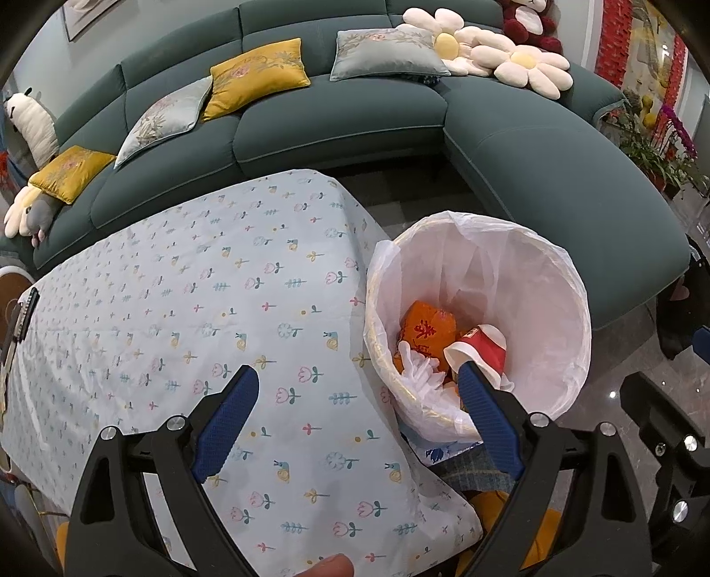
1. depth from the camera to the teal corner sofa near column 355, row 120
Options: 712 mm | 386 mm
712 mm
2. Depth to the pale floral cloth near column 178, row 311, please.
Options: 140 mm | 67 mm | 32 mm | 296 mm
296 mm
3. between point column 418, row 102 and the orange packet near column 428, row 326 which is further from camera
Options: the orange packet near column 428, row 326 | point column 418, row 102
point column 418, row 102
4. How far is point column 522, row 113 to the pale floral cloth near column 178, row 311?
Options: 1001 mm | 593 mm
1001 mm
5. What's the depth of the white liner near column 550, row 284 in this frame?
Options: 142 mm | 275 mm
275 mm
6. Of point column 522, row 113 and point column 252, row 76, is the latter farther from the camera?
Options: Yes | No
Yes
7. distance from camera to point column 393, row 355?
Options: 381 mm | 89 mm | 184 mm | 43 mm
381 mm
